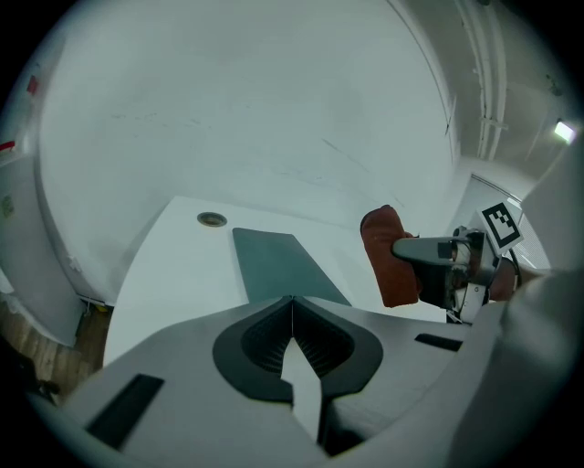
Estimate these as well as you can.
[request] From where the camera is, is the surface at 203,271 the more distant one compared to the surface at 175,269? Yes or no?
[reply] yes
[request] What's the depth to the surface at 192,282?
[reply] Somewhere near 0.151 meters.
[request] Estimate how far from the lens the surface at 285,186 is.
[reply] I'd say 0.481 meters.
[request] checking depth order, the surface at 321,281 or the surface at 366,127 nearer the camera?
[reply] It's the surface at 321,281.
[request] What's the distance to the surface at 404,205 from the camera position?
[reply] The depth is 1.004 meters.
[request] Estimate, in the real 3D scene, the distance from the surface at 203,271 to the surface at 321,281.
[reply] 0.204 meters
